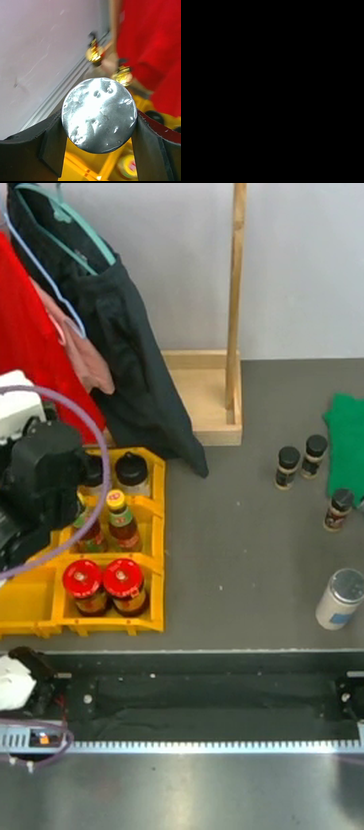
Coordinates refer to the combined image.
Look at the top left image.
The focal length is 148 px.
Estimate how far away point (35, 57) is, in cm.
45.6
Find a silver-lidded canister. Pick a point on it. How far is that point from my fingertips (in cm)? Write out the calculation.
Where the fingertips would meet: at (99, 109), depth ≈ 14.9 cm
Silver-lidded canister: at (99, 115), depth ≈ 10.6 cm
Ahead = object depth − fingertip depth = 10.6 − 14.9 = -4.3 cm
Right of the fingertips ≈ 0.0 cm
Down from the fingertips ≈ -0.2 cm
Distance = √(ahead² + right² + down²) = √((-4.3)² + 0.0² + (-0.2)²) = 4.3 cm
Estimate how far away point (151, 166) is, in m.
0.08
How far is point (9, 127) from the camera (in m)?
0.50
